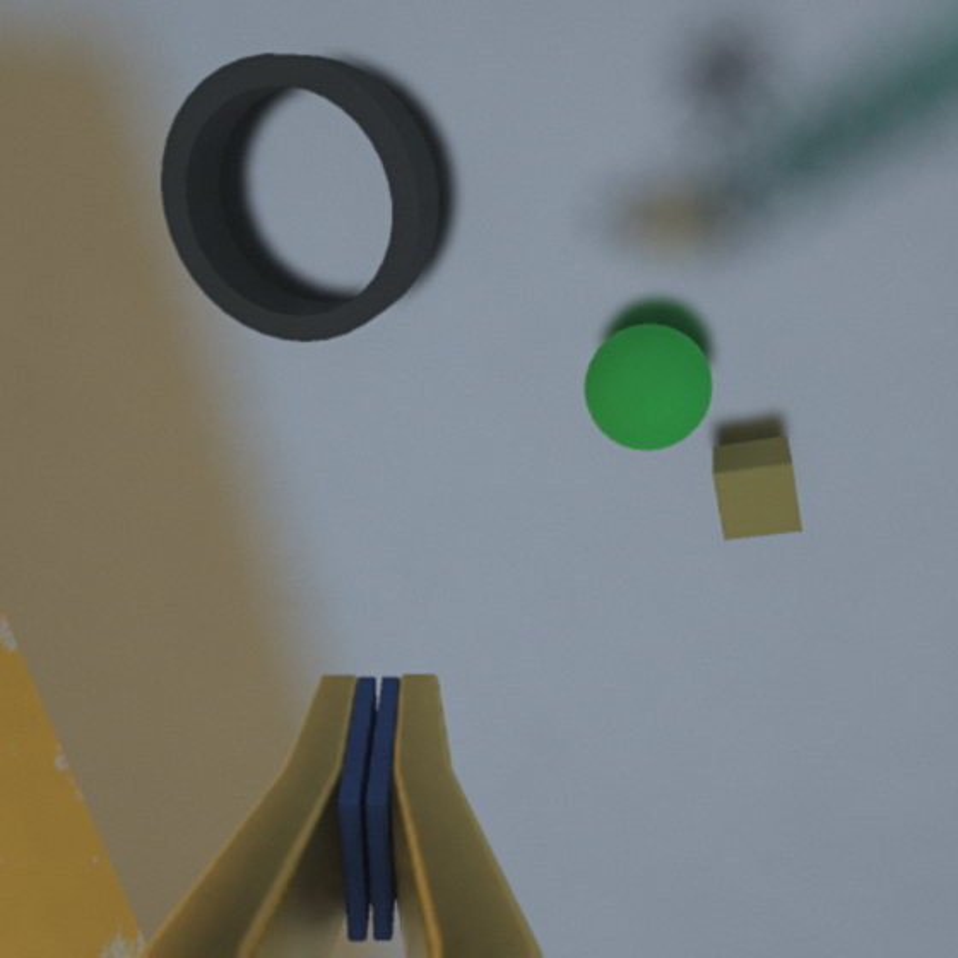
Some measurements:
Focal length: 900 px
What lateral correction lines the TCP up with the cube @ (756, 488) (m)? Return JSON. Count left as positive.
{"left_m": -0.111}
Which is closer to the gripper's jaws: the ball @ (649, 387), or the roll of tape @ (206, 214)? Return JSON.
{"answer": "ball"}
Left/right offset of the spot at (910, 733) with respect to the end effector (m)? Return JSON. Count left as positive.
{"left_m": -0.189}
